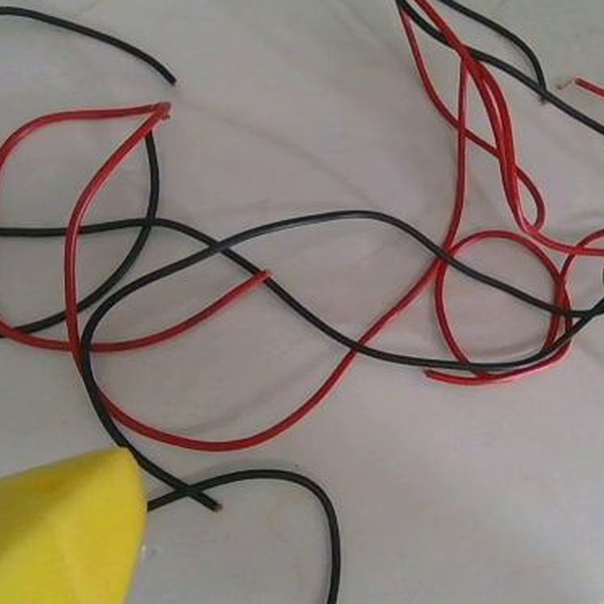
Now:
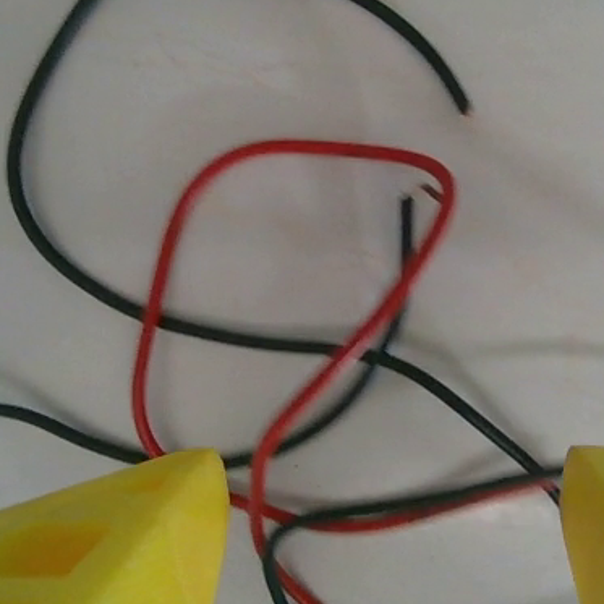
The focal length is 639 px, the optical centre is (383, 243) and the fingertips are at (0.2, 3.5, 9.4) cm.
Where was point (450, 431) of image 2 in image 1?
[204, 262]
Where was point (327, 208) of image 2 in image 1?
[98, 148]
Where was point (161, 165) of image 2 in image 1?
out of view
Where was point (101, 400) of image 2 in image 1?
out of view
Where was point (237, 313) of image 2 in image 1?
[43, 219]
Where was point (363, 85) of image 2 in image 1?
[112, 79]
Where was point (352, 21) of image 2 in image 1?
[100, 50]
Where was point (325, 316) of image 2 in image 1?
[106, 213]
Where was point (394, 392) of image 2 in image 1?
[161, 247]
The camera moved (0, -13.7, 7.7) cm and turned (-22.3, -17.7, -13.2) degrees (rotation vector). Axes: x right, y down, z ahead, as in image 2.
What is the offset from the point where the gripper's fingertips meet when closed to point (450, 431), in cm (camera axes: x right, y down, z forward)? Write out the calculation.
Match in image 1: (204, 262)
Lens distortion: small
Without the rotation = (204, 262) rotated by (22.3, 17.7, 13.2) degrees = (431, -14)
Shift in y = -14 - 431 = -445 px
Pixels from centre = -14 - 243 = -257 px
Depth = (focal length · move down - pixels from centre · move ahead) / shift = (639 · (-13.7) - (-257) · 7.7) / (-445) = (-8754.3 - (-1978.9)) / (-445) = -6775.4 / (-445) = 15.2 cm
Right of the camera = (x - centre x) · depth / focal length = (450 - 383) · 15.2 / 639 = 1.6 cm
Down from the camera = (y - centre y) · depth / focal length = (431 - 243) · 15.2 / 639 = 4.5 cm
Offset = (right, down, depth) - fingertips = (1.6, 4.5, 15.2) - (0.2, 3.5, 9.4) = (1.4, 1.0, 5.8) cm
Between the fingers? no
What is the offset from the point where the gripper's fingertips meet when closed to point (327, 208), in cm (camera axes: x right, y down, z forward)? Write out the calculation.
Match in image 1: (98, 148)
Lens distortion: small
Without the rotation = (98, 148) rotated by (22.3, 17.7, 13.2) degrees = (347, -164)
Shift in y = -164 - 208 = -372 px
Pixels from centre = -164 - 243 = -407 px
Depth = (focal length · move down - pixels from centre · move ahead) / shift = (639 · (-13.7) - (-407) · 7.7) / (-372) = (-8754.3 - (-3133.9)) / (-372) = -5620.4 / (-372) = 15.1 cm
Right of the camera = (x - centre x) · depth / focal length = (327 - 383) · 15.1 / 639 = -1.3 cm
Down from the camera = (y - centre y) · depth / focal length = (208 - 243) · 15.1 / 639 = -0.8 cm
Offset = (right, down, depth) - fingertips = (-1.3, -0.8, 15.1) - (0.2, 3.5, 9.4) = (-1.5, -4.3, 5.7) cm
Between the fingers? no
